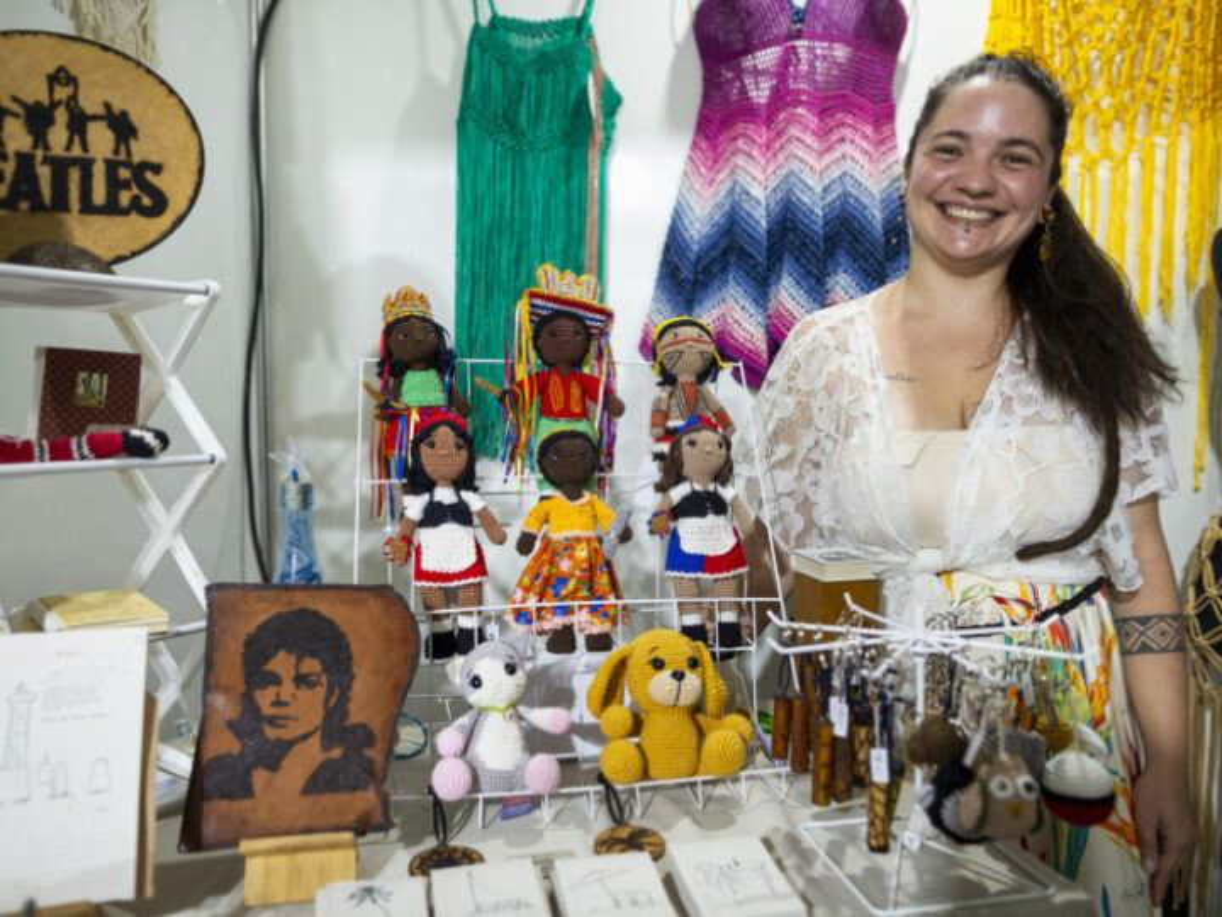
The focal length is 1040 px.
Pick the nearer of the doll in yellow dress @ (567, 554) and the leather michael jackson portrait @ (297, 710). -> The leather michael jackson portrait
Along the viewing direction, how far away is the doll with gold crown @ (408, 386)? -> Approx. 100.3 cm
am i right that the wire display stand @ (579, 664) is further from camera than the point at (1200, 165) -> No
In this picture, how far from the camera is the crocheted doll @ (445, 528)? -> Approx. 95.6 cm
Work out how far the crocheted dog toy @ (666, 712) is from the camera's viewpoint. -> Approx. 83.3 cm
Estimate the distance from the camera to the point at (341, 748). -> Approx. 75.6 cm
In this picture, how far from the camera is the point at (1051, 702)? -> Approx. 71.1 cm
